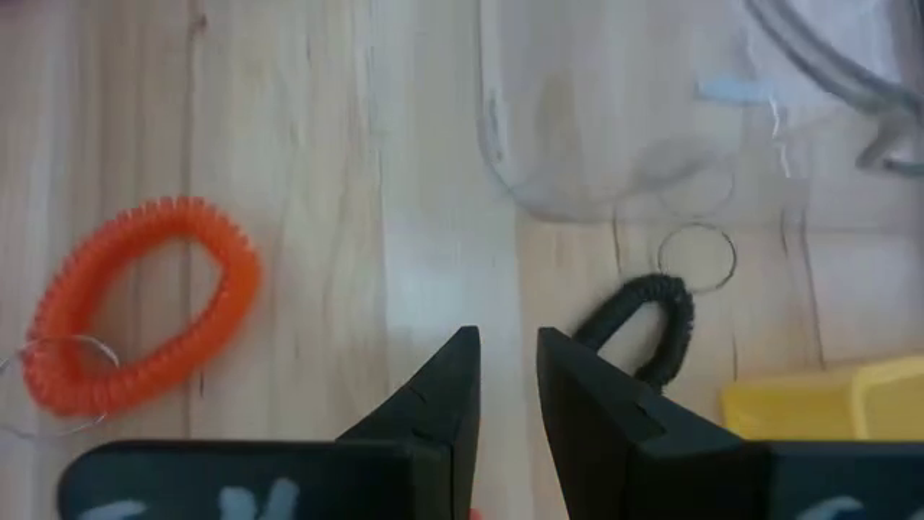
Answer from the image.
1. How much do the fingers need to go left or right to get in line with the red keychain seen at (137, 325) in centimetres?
9.6 cm left.
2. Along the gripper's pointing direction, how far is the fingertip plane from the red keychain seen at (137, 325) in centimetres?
1.3 cm.
